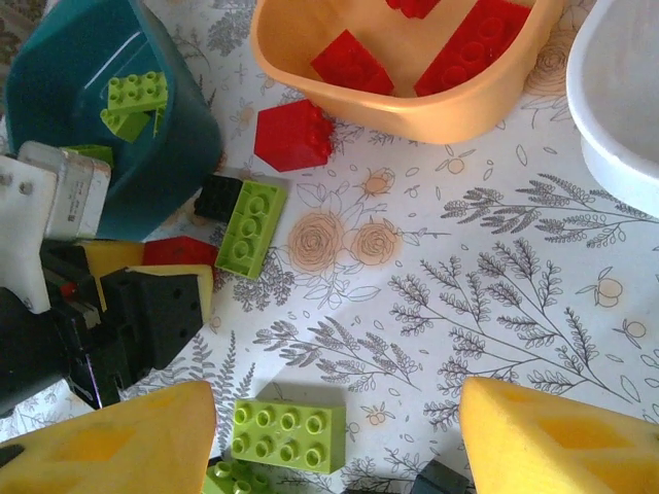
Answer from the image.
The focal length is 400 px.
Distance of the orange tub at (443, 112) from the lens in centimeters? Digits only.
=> 18.3
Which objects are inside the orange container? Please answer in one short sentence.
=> Red toy bricks are inside the orange container.
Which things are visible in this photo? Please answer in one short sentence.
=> The photo shows toy bricks, several plastic containers, yellow gripper fingers, part of another robotic device and a surface with a botanical print.
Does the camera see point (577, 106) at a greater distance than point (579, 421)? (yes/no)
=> Yes.
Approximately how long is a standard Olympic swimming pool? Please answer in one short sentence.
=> A standard Olympic swimming pool is 50 metres long.
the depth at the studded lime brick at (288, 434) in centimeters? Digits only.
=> 21.7
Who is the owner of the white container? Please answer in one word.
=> Unknown
